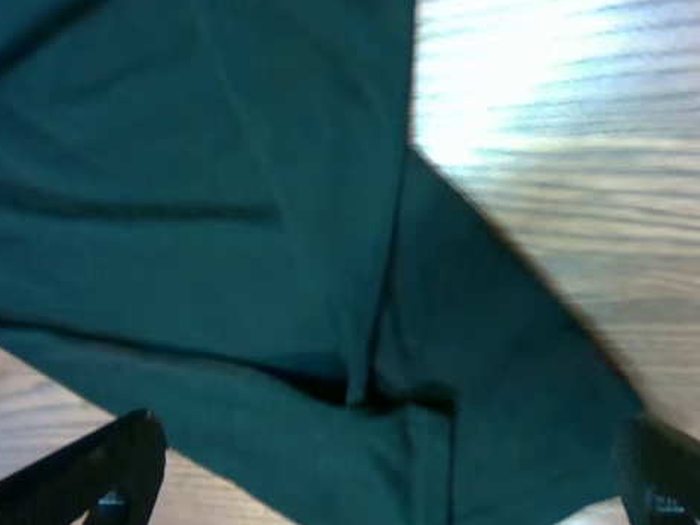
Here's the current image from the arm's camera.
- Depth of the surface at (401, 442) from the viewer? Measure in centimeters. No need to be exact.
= 28
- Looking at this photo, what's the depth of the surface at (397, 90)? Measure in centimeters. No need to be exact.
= 23
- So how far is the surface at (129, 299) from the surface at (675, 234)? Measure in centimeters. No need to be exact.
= 31
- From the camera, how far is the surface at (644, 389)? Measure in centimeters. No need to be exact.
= 22
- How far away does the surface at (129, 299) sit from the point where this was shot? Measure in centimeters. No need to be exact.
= 31
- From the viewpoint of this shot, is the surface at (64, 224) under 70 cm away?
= yes
